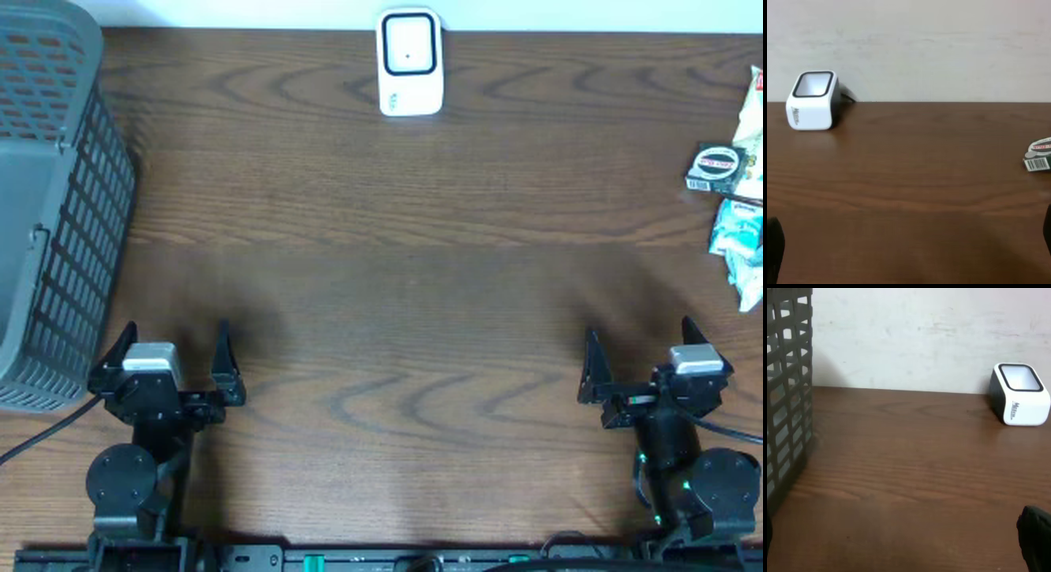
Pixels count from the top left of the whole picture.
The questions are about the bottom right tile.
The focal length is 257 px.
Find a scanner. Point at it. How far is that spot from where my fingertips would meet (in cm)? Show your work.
Where the fingertips would meet: pixel (890, 521), depth ≈ 9.5 cm
Scanner: pixel (1019, 394), depth ≈ 46.7 cm
Ahead = object depth − fingertip depth = 46.7 − 9.5 = 37.2 cm
Right of the fingertips ≈ 23.3 cm
Down from the fingertips ≈ -10.1 cm
Straight-line distance = √(ahead² + right² + down²) = √(37.2² + 23.3² + (-10.1)²) = 45.0 cm
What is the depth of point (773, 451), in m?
0.251
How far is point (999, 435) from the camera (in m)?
0.465
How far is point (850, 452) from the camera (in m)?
0.406
